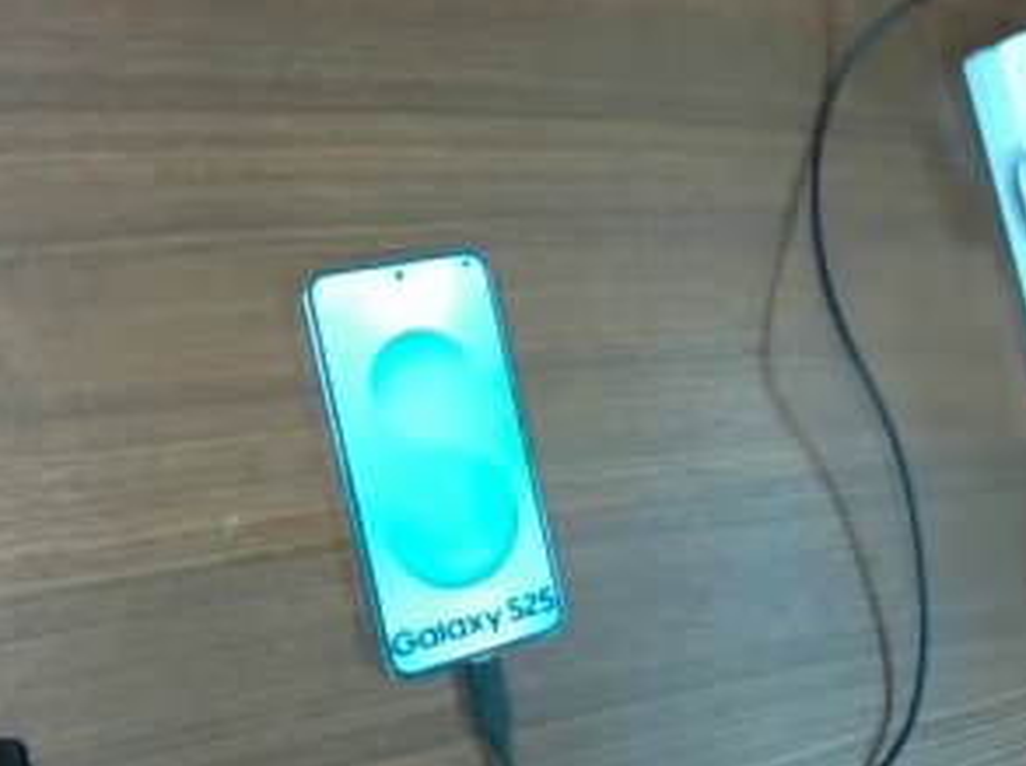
* **gripper opening for the phone @ (404, 320):** 6.9 centimetres.
* **the phone @ (404, 320) z-depth:** 41.4 centimetres.
* **the phone @ (404, 320) overall length:** 14.7 centimetres.
